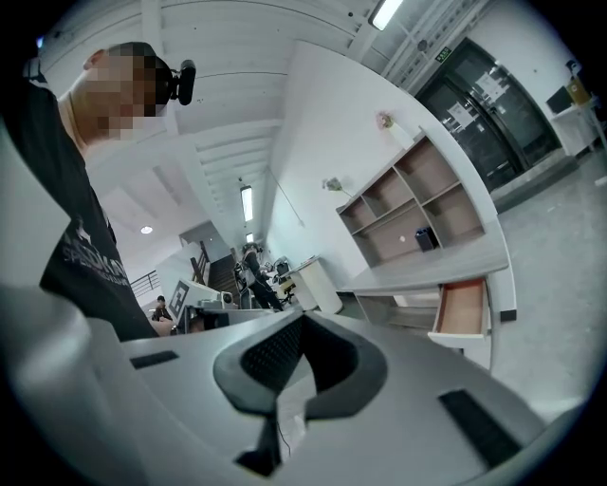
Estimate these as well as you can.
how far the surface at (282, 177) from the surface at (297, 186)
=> approx. 0.38 metres
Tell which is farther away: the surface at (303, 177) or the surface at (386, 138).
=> the surface at (303, 177)
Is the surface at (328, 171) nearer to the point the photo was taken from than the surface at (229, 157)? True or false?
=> true
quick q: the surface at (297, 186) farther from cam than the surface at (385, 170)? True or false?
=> true
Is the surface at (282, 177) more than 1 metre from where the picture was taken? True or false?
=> true
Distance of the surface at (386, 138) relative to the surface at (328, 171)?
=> approx. 0.54 metres
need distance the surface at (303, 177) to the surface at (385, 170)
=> approx. 0.97 metres
